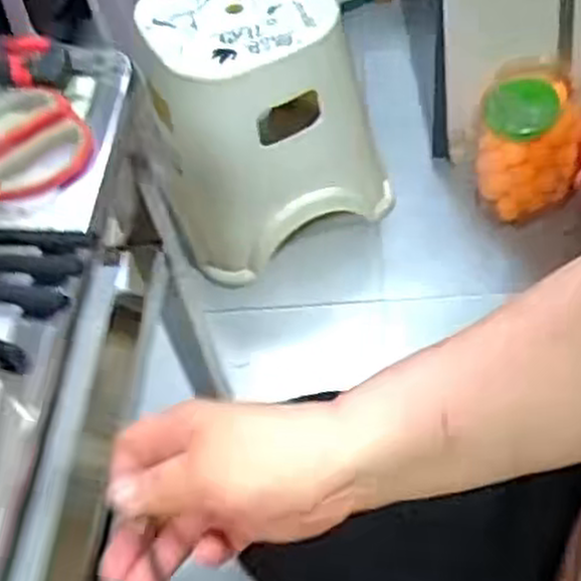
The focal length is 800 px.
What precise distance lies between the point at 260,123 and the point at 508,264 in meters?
0.47

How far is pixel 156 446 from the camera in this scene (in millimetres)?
377

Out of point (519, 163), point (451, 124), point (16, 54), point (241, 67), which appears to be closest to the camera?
point (16, 54)

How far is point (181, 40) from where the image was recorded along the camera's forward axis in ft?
3.52

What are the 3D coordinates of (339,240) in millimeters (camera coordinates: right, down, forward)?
(78, -80, 1276)

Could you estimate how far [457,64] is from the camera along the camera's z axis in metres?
1.19

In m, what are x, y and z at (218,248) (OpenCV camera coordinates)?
(-0.112, -0.065, 1.252)

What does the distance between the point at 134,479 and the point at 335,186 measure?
3.004 ft

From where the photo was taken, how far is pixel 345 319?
1250 mm

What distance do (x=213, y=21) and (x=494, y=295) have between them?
569 millimetres

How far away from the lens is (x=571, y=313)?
14.04 inches

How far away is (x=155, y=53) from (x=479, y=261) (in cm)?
60.4

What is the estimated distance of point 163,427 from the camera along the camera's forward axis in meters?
0.38

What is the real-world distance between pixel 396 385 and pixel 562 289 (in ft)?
0.29

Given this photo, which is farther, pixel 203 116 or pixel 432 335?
pixel 432 335

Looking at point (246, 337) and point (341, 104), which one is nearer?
point (341, 104)

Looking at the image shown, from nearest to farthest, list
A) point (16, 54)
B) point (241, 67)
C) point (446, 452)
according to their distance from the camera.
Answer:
point (446, 452)
point (16, 54)
point (241, 67)

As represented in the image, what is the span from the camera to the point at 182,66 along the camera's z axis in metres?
1.05

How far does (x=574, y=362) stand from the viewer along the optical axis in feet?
1.15

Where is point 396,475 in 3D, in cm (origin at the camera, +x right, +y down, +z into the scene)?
(4.6, 8.1, 35.2)

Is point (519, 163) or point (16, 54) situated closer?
point (16, 54)

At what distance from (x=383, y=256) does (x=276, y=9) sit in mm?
419

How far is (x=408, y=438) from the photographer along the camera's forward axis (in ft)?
1.14
